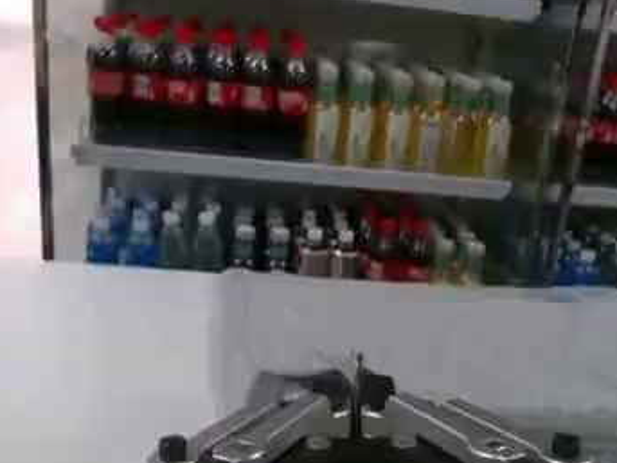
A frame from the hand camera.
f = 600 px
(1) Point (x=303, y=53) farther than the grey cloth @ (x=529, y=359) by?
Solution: 777 millimeters
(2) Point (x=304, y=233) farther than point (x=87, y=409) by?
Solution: 985 millimeters
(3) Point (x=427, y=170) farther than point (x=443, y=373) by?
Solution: 872 millimeters
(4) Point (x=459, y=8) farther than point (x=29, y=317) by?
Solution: 767 millimeters
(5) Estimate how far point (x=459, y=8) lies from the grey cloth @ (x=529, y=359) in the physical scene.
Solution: 919 millimeters
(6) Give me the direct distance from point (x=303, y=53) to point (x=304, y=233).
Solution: 369 millimeters
